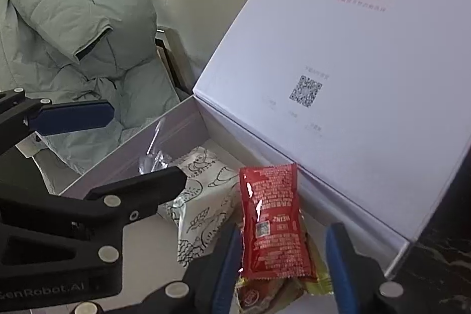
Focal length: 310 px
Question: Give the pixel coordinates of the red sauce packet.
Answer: (273, 225)

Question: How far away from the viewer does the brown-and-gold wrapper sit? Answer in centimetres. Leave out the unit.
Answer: 16.5

